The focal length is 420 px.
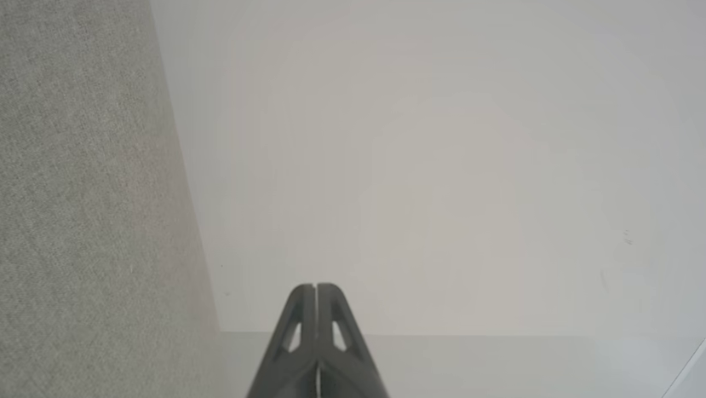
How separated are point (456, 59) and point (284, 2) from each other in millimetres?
218

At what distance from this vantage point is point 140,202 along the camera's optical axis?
26.8 centimetres

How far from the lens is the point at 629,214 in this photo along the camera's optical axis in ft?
2.069

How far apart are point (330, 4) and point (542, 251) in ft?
1.582

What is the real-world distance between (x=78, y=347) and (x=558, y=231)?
2.108 ft

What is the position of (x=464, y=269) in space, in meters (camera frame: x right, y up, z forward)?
(0.184, -0.118, 0.701)

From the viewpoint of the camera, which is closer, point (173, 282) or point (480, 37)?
point (173, 282)

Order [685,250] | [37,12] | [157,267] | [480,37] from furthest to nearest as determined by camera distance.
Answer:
[685,250], [480,37], [157,267], [37,12]

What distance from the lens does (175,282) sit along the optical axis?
0.323m

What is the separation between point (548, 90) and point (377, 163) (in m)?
0.232

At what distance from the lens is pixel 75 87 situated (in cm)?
20.2

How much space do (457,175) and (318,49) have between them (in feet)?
0.848

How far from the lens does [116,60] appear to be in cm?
24.5

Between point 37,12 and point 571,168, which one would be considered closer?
point 37,12

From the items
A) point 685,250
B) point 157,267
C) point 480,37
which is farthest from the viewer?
point 685,250

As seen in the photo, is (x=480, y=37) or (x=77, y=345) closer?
(x=77, y=345)

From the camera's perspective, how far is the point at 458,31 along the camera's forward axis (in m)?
0.508

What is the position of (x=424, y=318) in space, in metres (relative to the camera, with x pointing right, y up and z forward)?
(0.131, -0.220, 0.769)

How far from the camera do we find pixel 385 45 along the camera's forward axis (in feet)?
1.735

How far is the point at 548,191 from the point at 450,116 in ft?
0.612

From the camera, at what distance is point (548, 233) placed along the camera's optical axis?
0.656 meters

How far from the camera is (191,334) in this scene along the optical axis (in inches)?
14.12

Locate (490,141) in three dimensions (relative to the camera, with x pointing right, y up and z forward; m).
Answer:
(0.183, 0.077, 0.578)
